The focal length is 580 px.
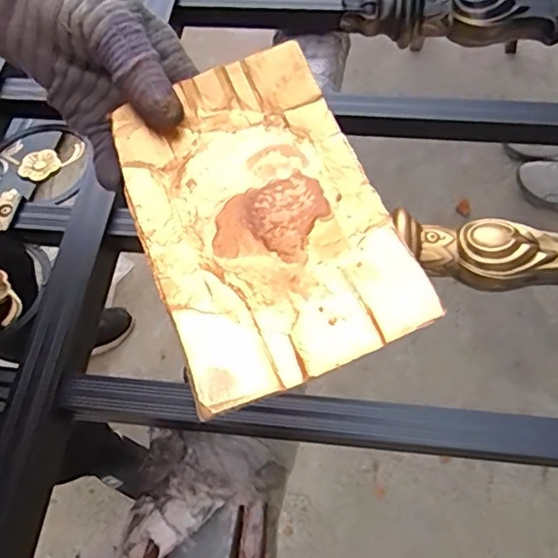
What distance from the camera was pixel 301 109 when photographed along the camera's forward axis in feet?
0.977

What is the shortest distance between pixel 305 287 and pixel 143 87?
0.124m

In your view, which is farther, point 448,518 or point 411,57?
point 411,57

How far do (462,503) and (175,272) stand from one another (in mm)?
910

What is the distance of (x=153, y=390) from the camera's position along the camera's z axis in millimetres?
376

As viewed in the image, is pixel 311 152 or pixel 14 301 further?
pixel 14 301

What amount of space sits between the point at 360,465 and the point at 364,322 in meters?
0.839

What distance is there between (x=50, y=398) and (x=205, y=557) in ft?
0.486

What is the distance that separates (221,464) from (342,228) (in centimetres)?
19.2

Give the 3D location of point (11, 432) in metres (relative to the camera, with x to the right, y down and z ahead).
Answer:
(-0.178, 0.102, 0.385)

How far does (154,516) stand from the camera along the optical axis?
0.367 meters

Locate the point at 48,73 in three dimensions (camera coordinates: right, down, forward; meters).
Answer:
(-0.119, -0.106, 0.299)

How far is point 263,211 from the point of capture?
0.280 metres

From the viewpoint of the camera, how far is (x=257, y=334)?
0.257 m

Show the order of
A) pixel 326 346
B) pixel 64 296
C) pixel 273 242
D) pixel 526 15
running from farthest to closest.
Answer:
pixel 526 15, pixel 64 296, pixel 273 242, pixel 326 346

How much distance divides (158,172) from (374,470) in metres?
0.862

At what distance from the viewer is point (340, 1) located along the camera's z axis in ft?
1.804

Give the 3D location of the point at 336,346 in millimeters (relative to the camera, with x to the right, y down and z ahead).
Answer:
(25, 29, 247)

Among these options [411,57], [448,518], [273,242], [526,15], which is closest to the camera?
[273,242]

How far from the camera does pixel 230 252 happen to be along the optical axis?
0.900 ft

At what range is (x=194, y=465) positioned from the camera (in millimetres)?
376

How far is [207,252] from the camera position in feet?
0.902

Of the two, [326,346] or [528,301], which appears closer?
[326,346]
